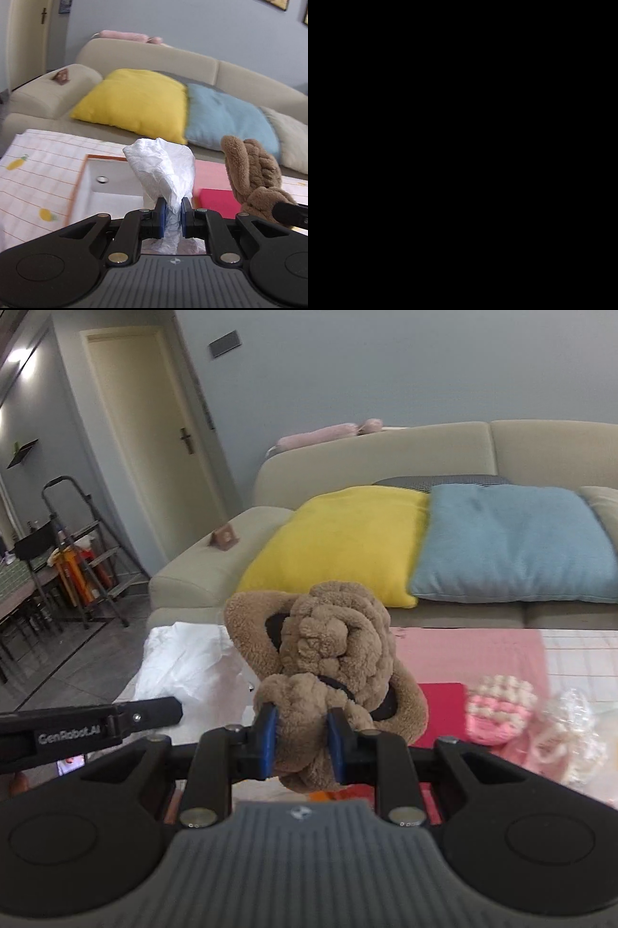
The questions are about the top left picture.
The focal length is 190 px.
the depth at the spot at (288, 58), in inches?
43.6 in.
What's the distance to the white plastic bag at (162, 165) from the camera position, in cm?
14.6 cm.
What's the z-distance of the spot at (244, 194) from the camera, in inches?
6.8 in.
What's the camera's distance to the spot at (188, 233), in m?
0.094 m.
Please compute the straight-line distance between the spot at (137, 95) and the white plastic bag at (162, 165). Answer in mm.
575 mm.
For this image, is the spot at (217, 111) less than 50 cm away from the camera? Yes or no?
No.
